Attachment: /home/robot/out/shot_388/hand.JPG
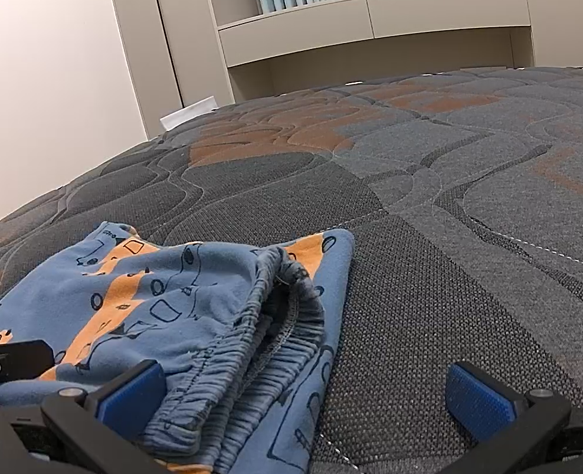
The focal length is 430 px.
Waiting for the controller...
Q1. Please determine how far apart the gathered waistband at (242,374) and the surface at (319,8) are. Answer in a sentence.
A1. Taking depth into account, the gathered waistband at (242,374) and the surface at (319,8) are 187.9 cm apart.

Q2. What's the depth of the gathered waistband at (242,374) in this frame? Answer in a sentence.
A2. The range from the camera to the gathered waistband at (242,374) is 15.1 cm.

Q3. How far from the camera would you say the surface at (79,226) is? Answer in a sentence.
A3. The camera is separated from the surface at (79,226) by 49.1 cm.

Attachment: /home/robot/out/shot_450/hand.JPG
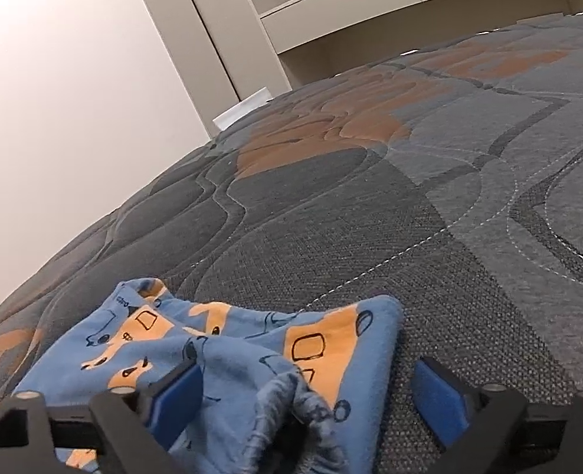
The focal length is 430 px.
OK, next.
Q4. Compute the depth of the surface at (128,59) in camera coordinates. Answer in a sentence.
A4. The surface at (128,59) sits 188.1 cm from the camera.

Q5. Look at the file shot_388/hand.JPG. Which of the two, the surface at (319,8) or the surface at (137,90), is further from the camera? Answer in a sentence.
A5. Measured from the camera, the farther of the surface at (319,8) and the surface at (137,90) is the surface at (137,90).

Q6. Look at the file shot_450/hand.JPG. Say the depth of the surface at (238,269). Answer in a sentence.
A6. From where the picture was taken, the surface at (238,269) is about 33.1 cm away.

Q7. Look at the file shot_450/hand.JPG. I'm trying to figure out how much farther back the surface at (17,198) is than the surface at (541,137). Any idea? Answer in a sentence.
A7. Compared with the surface at (541,137), the surface at (17,198) is farther from the lens by 109.6 cm.

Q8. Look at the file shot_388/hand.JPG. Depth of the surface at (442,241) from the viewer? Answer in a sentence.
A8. The depth at the surface at (442,241) is 26.1 cm.

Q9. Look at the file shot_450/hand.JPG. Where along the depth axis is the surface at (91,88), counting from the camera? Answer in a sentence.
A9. The camera sees the surface at (91,88) at a depth of 171.2 cm.

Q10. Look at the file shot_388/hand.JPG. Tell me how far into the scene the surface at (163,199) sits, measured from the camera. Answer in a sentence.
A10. The distance between the lens and the surface at (163,199) is 51.8 cm.

